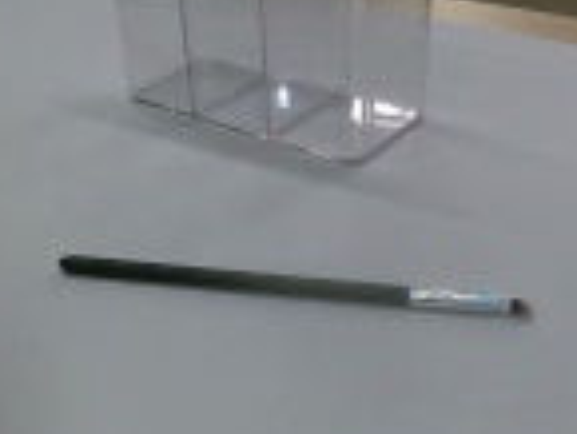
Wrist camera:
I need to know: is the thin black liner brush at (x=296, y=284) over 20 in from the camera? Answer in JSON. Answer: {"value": false}
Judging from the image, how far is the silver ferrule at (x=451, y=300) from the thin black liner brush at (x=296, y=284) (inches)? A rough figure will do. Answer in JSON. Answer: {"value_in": 2}
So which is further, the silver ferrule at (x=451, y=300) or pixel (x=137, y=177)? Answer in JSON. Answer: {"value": "pixel (x=137, y=177)"}
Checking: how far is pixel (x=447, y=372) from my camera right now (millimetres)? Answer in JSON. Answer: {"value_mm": 237}
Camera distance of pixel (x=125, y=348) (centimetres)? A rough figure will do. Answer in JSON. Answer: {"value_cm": 25}
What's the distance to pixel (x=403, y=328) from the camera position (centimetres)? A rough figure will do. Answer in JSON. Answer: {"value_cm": 25}
